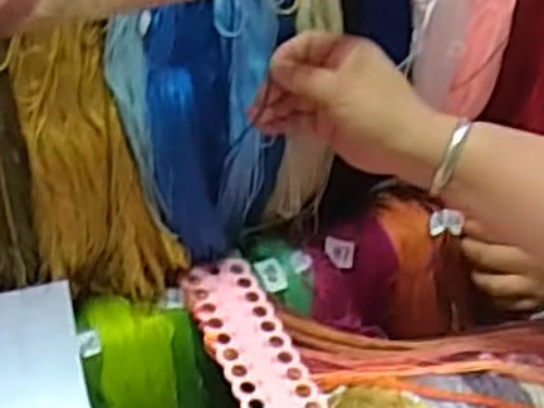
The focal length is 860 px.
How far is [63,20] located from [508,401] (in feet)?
1.396

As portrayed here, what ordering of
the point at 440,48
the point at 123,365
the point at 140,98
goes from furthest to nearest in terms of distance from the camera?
the point at 440,48
the point at 123,365
the point at 140,98

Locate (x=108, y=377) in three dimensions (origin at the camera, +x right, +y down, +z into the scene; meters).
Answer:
(-0.127, 0.135, 0.655)

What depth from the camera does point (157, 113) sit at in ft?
1.966

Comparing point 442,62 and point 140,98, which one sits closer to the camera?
point 140,98

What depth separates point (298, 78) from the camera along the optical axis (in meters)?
0.605

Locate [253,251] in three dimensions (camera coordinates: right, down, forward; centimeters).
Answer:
(-1.7, 4.2, 75.3)

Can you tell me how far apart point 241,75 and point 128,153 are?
10.2 centimetres

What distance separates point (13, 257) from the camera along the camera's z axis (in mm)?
585

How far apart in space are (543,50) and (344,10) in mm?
238

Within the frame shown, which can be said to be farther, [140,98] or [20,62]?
[140,98]

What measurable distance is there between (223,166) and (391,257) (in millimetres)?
215

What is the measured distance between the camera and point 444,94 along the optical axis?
0.762 metres

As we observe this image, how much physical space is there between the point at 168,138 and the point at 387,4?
205mm

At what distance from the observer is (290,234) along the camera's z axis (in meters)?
0.760

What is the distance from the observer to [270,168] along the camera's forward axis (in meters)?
0.694

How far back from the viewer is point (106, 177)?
1.958 feet

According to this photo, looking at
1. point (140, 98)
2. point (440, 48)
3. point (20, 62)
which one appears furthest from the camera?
point (440, 48)

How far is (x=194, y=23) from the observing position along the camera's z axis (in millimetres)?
590

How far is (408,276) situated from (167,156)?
0.287 meters

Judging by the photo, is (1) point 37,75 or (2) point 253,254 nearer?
(1) point 37,75

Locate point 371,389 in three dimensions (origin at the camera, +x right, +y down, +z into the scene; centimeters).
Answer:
(7.5, 14.1, 65.0)

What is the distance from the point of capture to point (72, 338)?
63.1 cm
